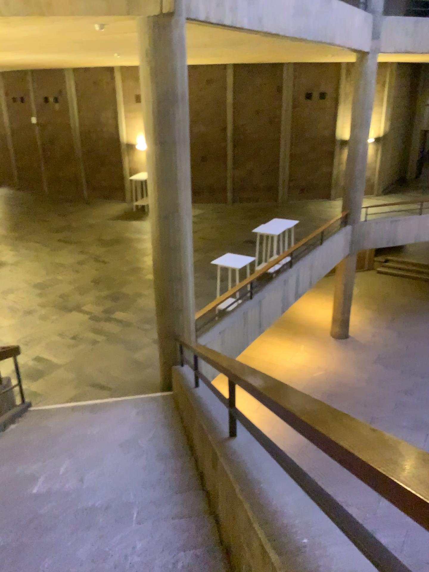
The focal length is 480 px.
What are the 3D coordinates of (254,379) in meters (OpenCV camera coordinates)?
(0.15, 0.36, 1.72)

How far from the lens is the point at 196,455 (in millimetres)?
3131

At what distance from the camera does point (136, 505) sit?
9.38ft

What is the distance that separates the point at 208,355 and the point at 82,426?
2.71m

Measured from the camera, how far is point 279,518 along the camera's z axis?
155 cm

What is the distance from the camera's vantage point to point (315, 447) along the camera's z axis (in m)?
1.20

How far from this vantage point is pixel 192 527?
2383 mm

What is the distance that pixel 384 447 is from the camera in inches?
34.4

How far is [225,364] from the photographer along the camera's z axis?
2.03 m

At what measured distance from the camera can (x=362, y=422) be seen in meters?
1.06

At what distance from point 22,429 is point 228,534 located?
351cm

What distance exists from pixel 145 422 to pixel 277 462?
3302 mm

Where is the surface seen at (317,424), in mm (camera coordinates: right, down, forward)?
(238, 332, 1098)

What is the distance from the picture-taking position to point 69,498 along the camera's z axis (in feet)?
9.90

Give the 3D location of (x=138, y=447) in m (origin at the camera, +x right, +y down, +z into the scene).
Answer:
(-0.62, 1.38, 3.95)
